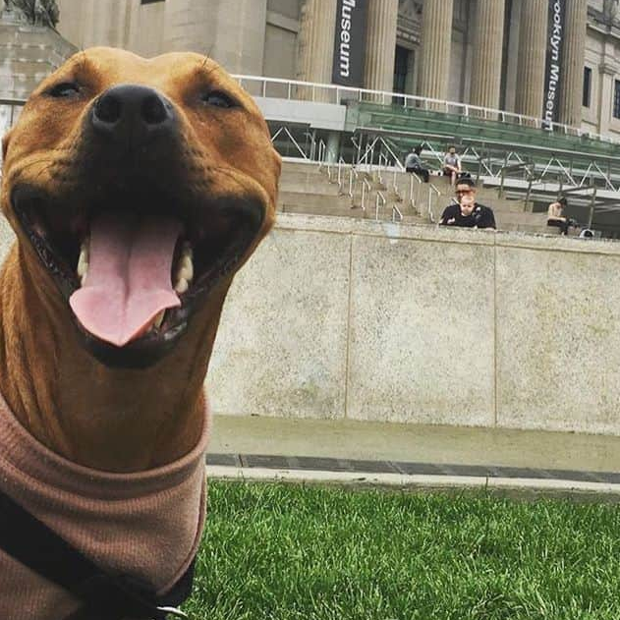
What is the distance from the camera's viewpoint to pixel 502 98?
4937cm

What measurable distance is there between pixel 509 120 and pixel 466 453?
3969 cm

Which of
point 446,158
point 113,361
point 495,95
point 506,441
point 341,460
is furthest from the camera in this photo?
point 495,95

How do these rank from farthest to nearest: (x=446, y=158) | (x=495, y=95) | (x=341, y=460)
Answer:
1. (x=495, y=95)
2. (x=446, y=158)
3. (x=341, y=460)

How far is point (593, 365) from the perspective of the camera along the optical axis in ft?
28.3

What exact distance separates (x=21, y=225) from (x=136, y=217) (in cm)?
21

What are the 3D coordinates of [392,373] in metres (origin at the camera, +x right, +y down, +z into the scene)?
(0.74, 0.57, 8.43)

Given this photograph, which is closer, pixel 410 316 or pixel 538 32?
pixel 410 316

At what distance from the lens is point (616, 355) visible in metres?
8.65

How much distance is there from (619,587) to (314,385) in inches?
169

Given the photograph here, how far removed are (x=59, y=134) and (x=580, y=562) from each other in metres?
3.74

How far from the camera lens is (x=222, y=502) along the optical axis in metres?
5.35

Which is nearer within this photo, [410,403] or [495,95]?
[410,403]

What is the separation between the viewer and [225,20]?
3717 cm

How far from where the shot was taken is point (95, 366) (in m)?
1.77

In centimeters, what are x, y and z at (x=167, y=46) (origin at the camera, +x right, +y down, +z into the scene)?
(-586, -1083, 3852)

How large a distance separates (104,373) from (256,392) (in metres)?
6.52

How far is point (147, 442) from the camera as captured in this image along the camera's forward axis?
6.09ft

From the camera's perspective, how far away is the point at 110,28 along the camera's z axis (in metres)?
40.2

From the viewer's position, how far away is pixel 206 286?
5.81 feet

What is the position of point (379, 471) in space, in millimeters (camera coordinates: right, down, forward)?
(469, 1084, 6369)

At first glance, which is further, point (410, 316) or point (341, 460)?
point (410, 316)

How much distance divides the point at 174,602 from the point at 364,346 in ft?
21.0
